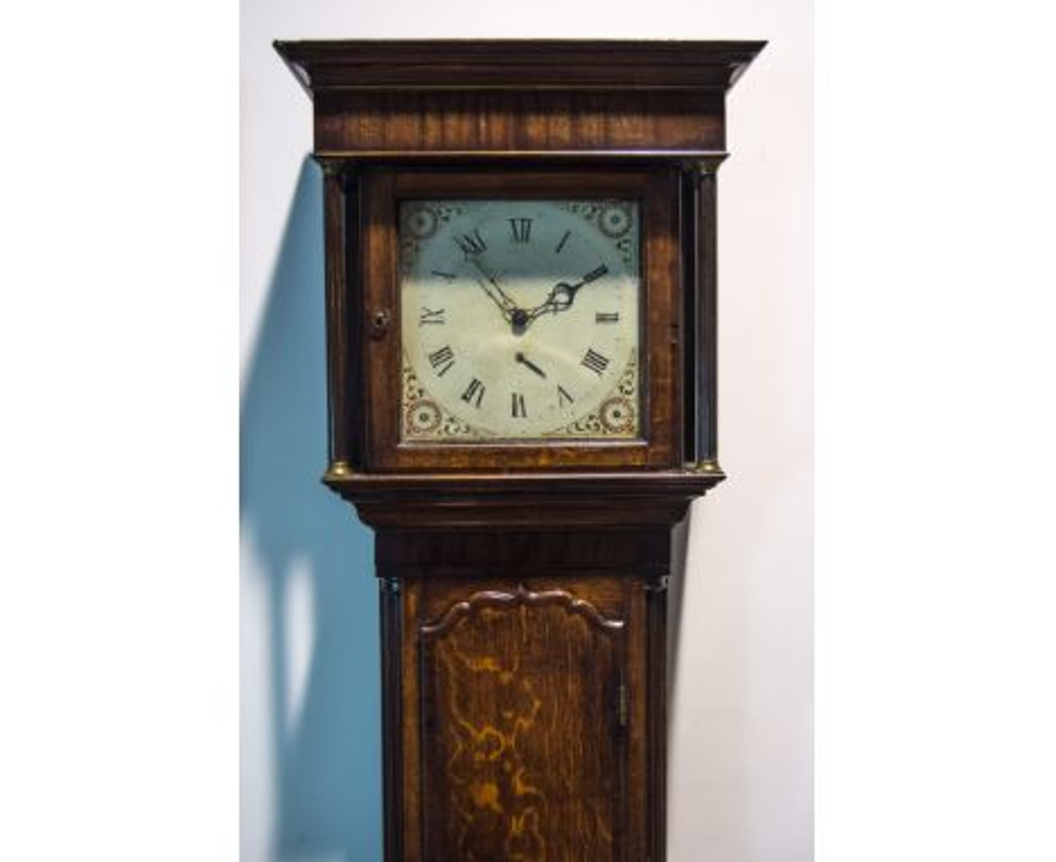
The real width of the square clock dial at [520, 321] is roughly 1 foot.
